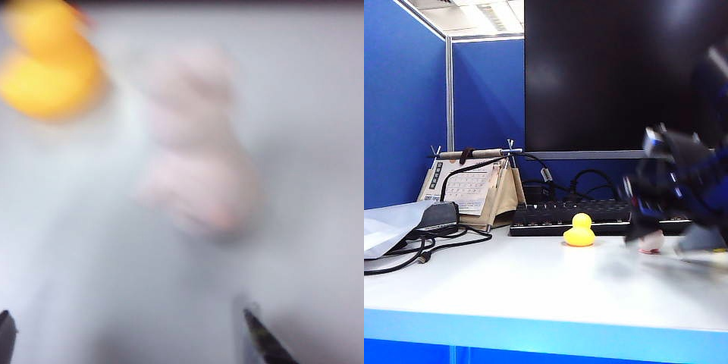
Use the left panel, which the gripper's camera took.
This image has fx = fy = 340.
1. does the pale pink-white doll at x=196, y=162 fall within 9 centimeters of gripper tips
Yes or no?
Yes
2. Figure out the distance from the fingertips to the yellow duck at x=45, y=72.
Approximately 11.1 centimeters
